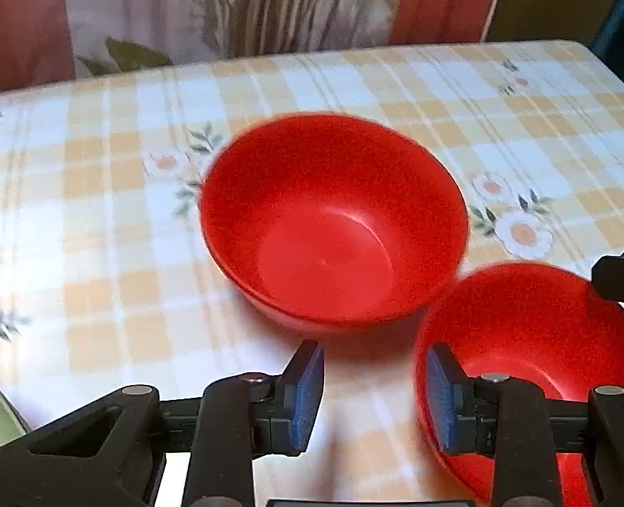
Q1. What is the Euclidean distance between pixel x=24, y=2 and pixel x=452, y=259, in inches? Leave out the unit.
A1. 15.1

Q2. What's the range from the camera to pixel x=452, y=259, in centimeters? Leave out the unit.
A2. 22.7

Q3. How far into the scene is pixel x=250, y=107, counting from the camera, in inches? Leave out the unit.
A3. 13.5

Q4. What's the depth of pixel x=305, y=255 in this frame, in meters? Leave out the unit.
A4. 0.268

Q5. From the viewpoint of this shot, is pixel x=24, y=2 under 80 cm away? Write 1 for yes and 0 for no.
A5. 1

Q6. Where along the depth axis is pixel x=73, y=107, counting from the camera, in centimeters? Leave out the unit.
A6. 32.7

